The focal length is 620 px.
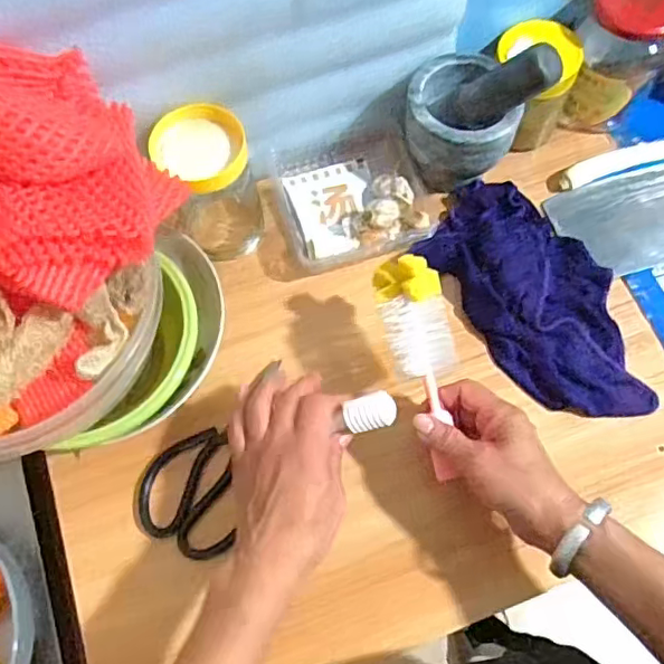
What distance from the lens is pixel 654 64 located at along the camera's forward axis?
62.3 centimetres

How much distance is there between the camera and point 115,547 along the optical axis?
0.54 m

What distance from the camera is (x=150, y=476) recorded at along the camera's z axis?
0.55 meters

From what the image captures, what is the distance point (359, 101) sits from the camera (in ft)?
2.04

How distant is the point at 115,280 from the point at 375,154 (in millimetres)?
313

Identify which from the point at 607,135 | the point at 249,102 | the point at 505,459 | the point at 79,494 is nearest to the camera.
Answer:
the point at 505,459

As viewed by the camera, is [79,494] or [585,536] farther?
[79,494]

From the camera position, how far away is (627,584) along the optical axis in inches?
15.67

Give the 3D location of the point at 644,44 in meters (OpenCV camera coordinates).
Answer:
(0.305, -0.281, 0.610)

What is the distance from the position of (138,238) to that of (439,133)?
0.34 metres

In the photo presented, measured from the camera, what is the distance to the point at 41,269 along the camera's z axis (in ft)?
1.34

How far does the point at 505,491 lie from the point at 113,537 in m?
0.34

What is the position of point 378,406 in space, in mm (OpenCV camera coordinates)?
(35, 56, 472)

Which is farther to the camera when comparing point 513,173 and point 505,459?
point 513,173

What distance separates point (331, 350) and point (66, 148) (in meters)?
0.29

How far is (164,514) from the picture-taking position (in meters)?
0.54

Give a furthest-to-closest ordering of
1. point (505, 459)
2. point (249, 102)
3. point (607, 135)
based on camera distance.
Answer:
point (607, 135) > point (249, 102) > point (505, 459)

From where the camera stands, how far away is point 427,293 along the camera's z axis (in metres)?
0.50

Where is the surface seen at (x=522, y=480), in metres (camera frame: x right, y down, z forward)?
(0.133, 0.104, 0.437)

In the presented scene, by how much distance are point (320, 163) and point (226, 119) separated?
15.1cm

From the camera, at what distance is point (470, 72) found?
0.59 meters

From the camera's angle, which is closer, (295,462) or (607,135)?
(295,462)

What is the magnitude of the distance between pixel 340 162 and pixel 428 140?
0.09 m
